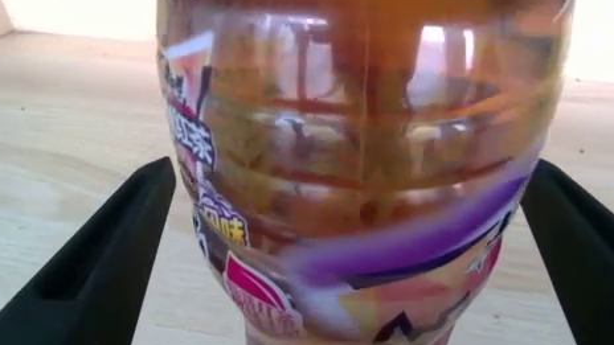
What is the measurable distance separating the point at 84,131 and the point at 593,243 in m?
0.377

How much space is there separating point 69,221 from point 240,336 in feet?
0.478

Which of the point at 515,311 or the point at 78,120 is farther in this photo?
the point at 78,120

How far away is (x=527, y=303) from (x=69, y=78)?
0.453m

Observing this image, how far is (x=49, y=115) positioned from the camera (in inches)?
15.36

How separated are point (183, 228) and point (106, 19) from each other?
1.190 ft

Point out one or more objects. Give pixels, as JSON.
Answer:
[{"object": "bottle", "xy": [357, 147]}]

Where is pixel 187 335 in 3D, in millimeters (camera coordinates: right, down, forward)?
(-62, 84, 220)

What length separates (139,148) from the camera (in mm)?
347

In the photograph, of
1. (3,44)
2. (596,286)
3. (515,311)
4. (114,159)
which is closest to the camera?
(596,286)

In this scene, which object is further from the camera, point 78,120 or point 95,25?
point 95,25

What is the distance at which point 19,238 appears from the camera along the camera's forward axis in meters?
0.272

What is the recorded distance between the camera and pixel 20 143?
0.356 meters

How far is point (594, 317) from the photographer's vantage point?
0.084 meters

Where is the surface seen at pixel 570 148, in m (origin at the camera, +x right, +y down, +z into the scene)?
(0.217, -0.020, 0.350)

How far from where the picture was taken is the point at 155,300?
0.771 ft

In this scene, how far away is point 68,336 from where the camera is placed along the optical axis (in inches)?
2.69

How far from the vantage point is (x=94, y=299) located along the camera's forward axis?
7.7cm
